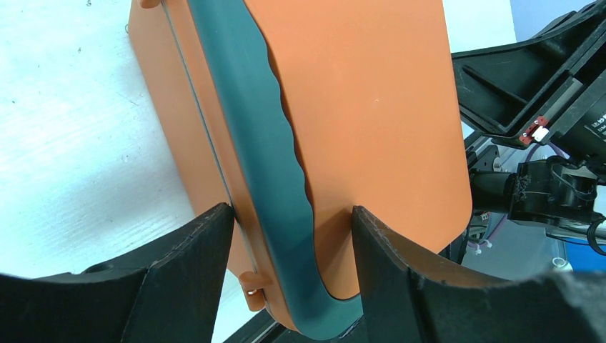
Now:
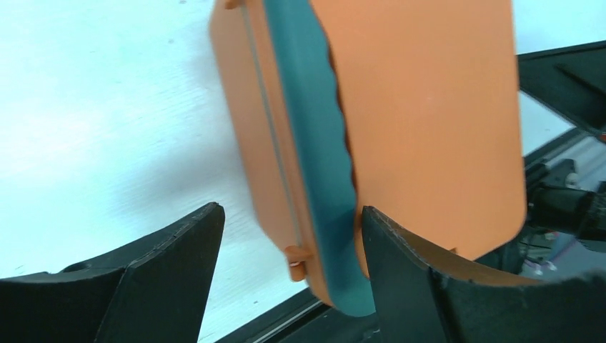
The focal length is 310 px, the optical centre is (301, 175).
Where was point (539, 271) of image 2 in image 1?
[479, 251]
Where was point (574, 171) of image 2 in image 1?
[498, 155]
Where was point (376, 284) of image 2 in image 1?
on the gripper
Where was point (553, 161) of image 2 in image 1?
[480, 148]
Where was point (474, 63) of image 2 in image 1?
[414, 61]
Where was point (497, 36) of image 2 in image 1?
[432, 34]
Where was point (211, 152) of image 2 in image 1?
[143, 174]
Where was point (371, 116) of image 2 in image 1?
[320, 122]
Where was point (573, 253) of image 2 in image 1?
[505, 228]
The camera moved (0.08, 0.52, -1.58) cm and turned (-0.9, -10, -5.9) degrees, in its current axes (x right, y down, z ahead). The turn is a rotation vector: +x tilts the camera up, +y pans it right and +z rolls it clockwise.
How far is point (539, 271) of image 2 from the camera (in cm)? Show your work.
Match in image 1: (479, 251)
Lens distortion: small
Corrected for the turn = (479, 251) rotated by (0.9, 10, 5.9) degrees = (548, 278)
Shift in x = 548 − 539 = 9 px, too small to triangulate
Estimated depth ≈ 47.4 cm
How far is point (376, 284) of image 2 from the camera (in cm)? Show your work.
Match in image 1: it moves with the camera, so can't triangulate
Estimated depth ≈ 11.7 cm
